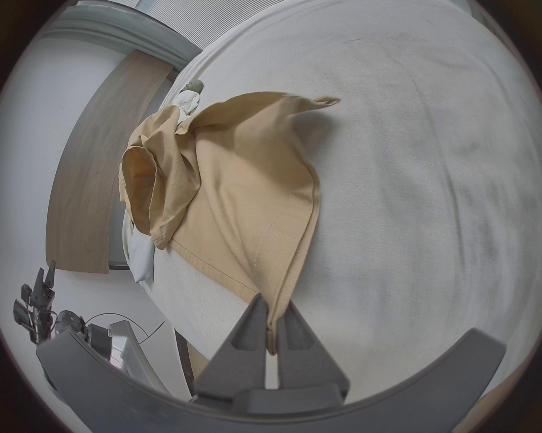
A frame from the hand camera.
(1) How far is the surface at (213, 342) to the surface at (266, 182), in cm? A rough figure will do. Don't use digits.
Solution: twenty-one centimetres
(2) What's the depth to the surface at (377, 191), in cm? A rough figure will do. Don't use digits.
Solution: eight centimetres
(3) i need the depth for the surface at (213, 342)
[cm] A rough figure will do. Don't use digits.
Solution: fifteen centimetres
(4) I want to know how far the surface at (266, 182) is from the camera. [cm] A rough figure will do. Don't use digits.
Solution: twelve centimetres
